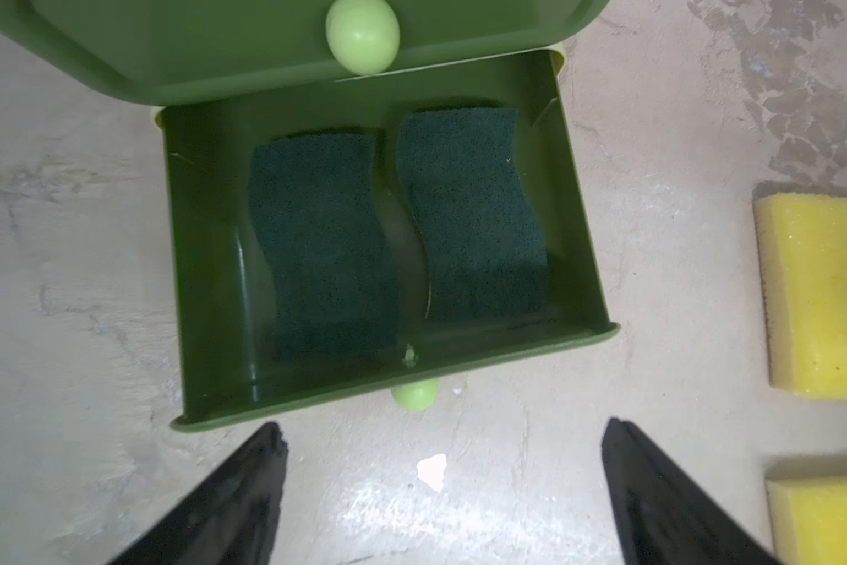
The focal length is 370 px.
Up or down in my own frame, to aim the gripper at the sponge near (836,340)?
Down.
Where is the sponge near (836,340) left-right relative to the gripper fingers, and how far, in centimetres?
Right by 22.8 centimetres.
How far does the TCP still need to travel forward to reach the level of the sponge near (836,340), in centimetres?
Approximately 10.5 centimetres.
